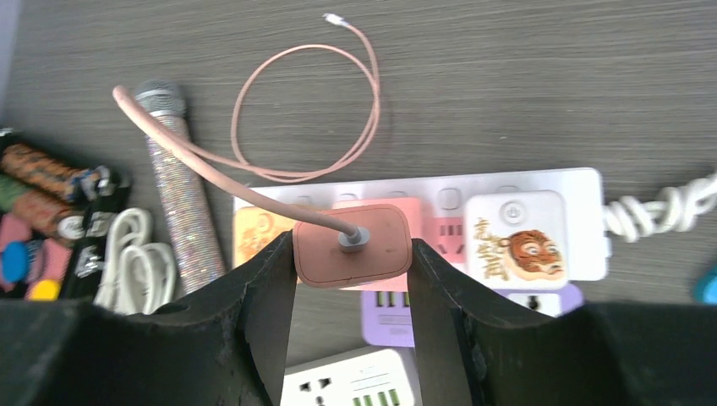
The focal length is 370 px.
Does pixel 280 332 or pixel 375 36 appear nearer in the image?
pixel 280 332

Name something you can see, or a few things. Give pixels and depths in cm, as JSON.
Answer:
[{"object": "white power strip", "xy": [582, 187], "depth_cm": 25.1}, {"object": "pink plug", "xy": [321, 261], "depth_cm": 12.9}]

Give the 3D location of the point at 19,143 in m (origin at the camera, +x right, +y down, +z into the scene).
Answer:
(-0.417, -0.074, 0.443)

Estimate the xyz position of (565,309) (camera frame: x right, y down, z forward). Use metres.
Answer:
(0.140, 0.072, 0.248)

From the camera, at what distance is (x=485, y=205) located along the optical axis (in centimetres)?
21.5

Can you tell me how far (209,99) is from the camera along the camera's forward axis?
40.1 centimetres

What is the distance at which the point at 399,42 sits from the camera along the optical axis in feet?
1.103

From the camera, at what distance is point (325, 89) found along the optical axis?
356 mm

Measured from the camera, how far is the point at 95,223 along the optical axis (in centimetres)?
38.9

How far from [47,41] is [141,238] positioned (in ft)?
1.137

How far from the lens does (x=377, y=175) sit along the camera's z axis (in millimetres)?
331

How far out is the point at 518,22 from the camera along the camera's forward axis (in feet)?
1.000

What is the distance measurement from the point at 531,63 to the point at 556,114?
0.048 m

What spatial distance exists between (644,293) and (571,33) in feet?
0.677

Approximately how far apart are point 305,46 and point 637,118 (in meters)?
0.292

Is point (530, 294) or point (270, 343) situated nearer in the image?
point (270, 343)

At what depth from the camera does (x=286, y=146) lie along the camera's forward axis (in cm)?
36.4

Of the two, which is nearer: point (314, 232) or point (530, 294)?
point (314, 232)
